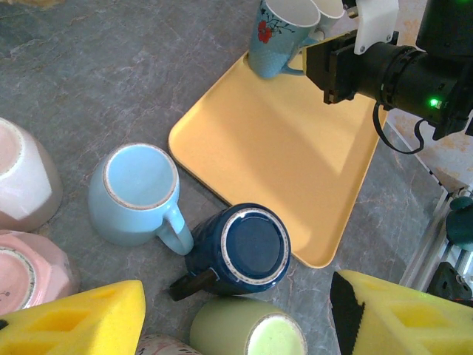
In this gripper-camera view, which is farther from the fingertips: the dark blue mug located at <240, 254> or the pink mug located at <38, 275>? dark blue mug
So if the pink mug located at <38, 275> were to go to where the white mug located at <30, 181> is, what's that move in the camera's left/right, up/down and forward/back? Report lengths in meters. Positive means right and up and forward. [-0.032, 0.056, 0.039]
Is the tool center point of the end effector to the left of the light blue mug located at <134, 190>? Yes or no? no
To head to the pink mug located at <38, 275>, should the light blue mug located at <134, 190> move down or up in the image? down
